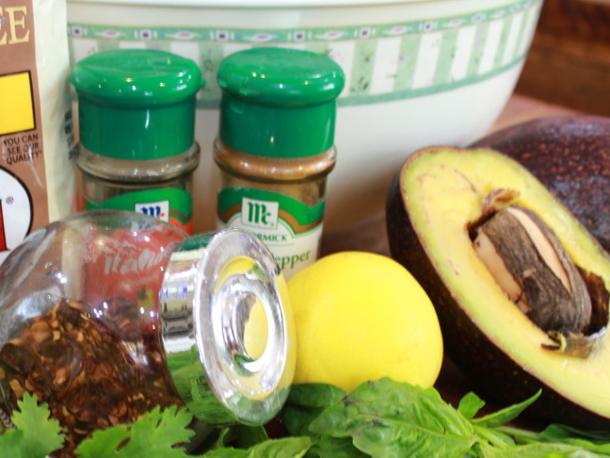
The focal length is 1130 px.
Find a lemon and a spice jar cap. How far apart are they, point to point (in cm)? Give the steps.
Lemon: at (362, 322), depth ≈ 39.3 cm
Spice jar cap: at (227, 327), depth ≈ 36.3 cm
Offset across the image ≈ 4.8 cm
Depth offset = 39.3 - 36.3 = 3.0 cm
Straight-line distance = √(offset across the image² + depth offset²) = √(4.8² + 3.0²) = 5.7 cm
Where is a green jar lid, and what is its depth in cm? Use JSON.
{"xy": [136, 103], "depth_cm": 40.1}
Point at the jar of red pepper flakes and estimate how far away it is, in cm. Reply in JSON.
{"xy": [136, 325], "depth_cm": 35.9}
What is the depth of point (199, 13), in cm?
43.8
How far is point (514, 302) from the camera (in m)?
0.431
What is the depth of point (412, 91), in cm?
48.3
